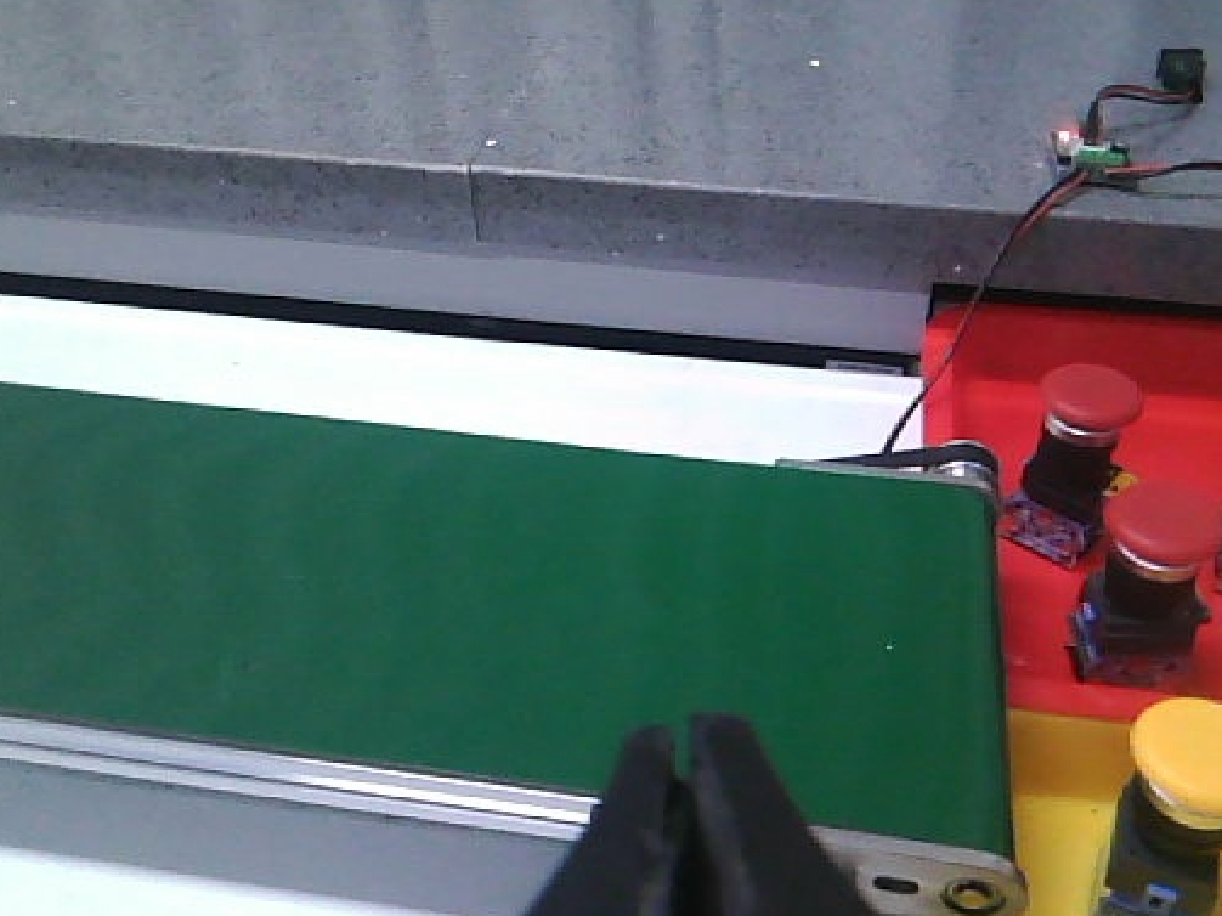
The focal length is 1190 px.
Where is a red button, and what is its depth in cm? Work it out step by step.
Pixel: (1096, 397)
Opposite edges: (1045, 398), (1140, 398)
Apparent span = 1140 − 1045 = 95 px
Real span ≈ 3.4 cm
Distance = focal length × real span ÷ apparent span = 1190 × 3.4 ÷ 95 = 42.6 cm
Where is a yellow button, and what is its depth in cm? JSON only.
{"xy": [1198, 749], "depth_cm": 32.1}
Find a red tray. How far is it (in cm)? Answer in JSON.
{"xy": [1208, 372], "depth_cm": 56.8}
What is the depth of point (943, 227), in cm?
53.5
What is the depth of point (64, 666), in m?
0.351
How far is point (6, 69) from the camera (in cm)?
64.4
